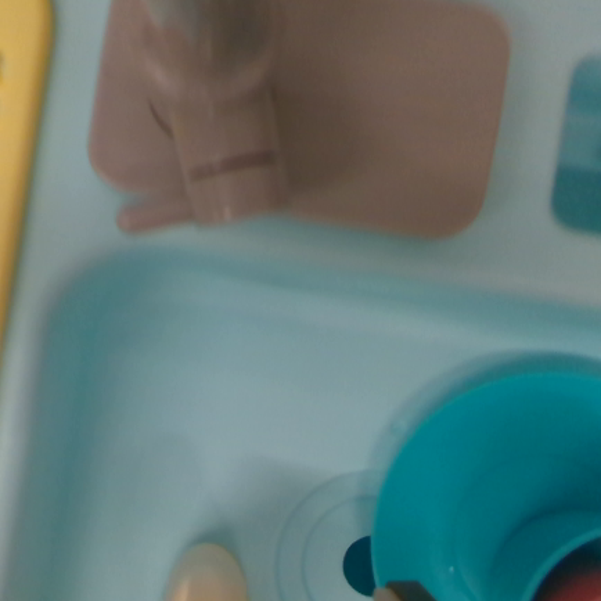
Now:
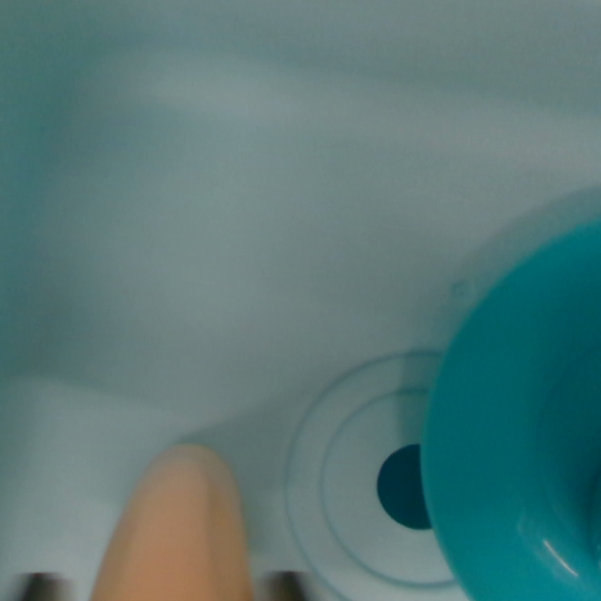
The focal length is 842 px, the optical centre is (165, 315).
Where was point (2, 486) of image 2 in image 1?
[75, 575]
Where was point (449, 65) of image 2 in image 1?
[378, 293]
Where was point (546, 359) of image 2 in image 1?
[455, 478]
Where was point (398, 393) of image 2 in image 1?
[355, 500]
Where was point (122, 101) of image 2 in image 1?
[154, 300]
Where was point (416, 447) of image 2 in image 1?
[368, 538]
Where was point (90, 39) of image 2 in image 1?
[136, 276]
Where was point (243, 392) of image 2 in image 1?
[244, 501]
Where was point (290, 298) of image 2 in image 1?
[276, 434]
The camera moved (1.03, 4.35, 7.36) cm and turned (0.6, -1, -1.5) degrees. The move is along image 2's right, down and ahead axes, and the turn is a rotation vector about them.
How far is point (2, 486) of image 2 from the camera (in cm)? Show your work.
In image 1: (75, 575)
Lens distortion: small
With the camera's turn undone = (75, 575) rotated by (-0.6, 1, 1.5) degrees = (83, 582)
Shift in y = 582 - 486 = 96 px
Pixels from centre = 582 - 315 = 267 px
Depth = (focal length · move down - pixels from centre · move ahead) / shift = (842 · 4.35 - 267 · 7.36) / 96 = (3662.7 - 1965.12) / 96 = 1697.58 / 96 = 17.7 cm
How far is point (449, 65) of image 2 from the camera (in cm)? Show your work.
In image 1: (378, 293)
Lens distortion: small
With the camera's turn undone = (378, 293) rotated by (-0.6, 1, 1.5) degrees = (394, 308)
Shift in y = 308 - 65 = 243 px
Pixels from centre = 308 - 315 = -7 px
Depth = (focal length · move down - pixels from centre · move ahead) / shift = (842 · 4.35 - (-7) · 7.36) / 243 = (3662.7 - (-51.52)) / 243 = 3714.22 / 243 = 15.3 cm
